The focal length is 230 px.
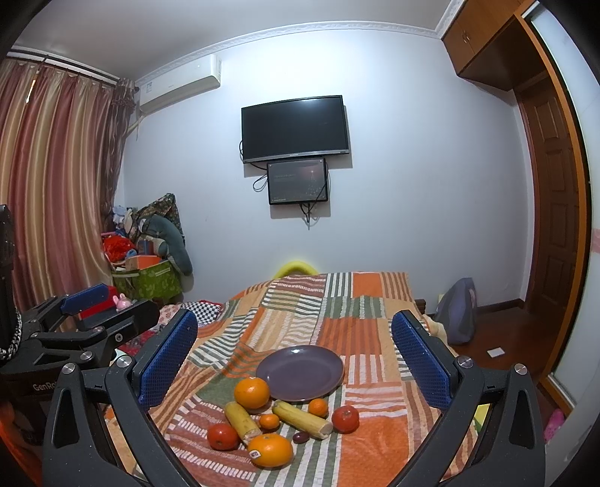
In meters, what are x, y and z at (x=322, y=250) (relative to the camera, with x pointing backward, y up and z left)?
(-1.600, -0.012, -0.202)

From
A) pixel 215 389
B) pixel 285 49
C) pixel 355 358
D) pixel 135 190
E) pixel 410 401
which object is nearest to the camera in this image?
pixel 410 401

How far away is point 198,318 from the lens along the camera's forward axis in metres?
1.047

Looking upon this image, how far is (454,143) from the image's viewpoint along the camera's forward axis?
129.1cm

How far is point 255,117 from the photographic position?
1.437 meters

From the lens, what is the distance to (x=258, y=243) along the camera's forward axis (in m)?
1.667

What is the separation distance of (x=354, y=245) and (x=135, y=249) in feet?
5.422

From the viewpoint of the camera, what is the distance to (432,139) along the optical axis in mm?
1324

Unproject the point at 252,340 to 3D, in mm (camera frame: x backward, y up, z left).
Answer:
(-599, -254, 114)

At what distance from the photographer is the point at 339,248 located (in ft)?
5.177

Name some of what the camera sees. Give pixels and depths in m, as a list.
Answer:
- purple plate [300, 369]: 0.476 m
- bag [459, 317]: 1.191 m
- small dark fruit [300, 437]: 0.270 m

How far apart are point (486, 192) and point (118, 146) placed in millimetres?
3233

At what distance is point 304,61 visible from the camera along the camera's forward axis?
136.2 cm

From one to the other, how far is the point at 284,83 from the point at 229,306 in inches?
62.25

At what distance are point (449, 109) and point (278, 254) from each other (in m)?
1.766

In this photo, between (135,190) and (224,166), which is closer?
(224,166)

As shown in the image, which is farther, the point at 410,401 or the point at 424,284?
the point at 424,284

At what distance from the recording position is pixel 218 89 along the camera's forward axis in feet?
4.942
